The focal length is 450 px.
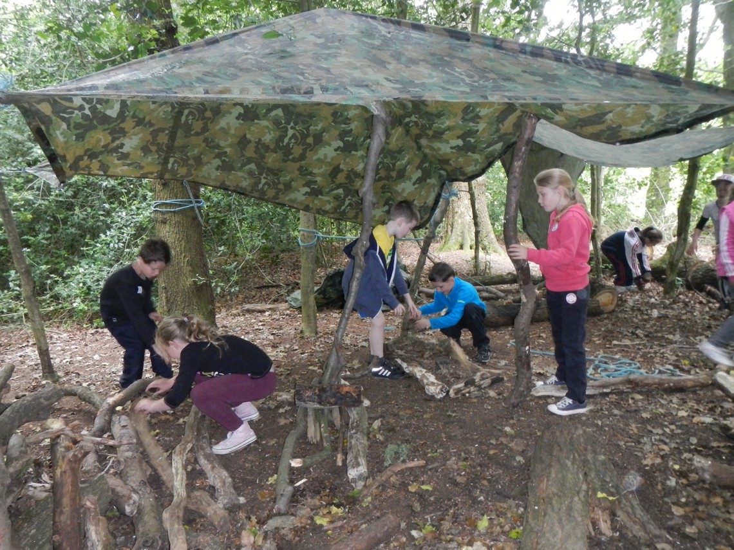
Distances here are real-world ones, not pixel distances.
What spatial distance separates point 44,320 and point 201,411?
6247 millimetres

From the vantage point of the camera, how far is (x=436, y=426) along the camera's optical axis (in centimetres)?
326

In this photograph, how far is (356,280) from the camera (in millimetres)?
3250

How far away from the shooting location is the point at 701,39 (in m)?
7.08

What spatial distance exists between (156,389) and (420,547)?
261 centimetres

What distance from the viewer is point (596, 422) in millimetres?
3180

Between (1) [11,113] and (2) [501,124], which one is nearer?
(2) [501,124]

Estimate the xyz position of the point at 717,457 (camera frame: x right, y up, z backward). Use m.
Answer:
(2.16, -1.13, -2.79)

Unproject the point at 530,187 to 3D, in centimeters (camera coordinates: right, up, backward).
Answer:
(175, 93, -483)

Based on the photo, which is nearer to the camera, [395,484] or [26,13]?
[395,484]

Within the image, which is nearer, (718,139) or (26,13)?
(718,139)

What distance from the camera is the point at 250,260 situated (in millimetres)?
9336

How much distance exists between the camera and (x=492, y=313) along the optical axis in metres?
5.91

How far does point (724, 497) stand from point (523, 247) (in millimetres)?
1730

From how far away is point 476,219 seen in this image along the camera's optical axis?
25.8ft

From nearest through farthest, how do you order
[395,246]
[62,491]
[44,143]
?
[62,491], [44,143], [395,246]

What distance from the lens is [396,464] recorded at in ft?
9.25

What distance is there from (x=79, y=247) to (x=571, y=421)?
920 centimetres

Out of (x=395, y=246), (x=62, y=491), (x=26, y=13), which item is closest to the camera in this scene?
(x=62, y=491)

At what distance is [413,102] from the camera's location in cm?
310

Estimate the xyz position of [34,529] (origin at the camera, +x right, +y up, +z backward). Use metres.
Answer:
(-1.57, -1.20, -2.13)

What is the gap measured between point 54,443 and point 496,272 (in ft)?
28.6

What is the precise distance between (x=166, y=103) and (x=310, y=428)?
2431 mm
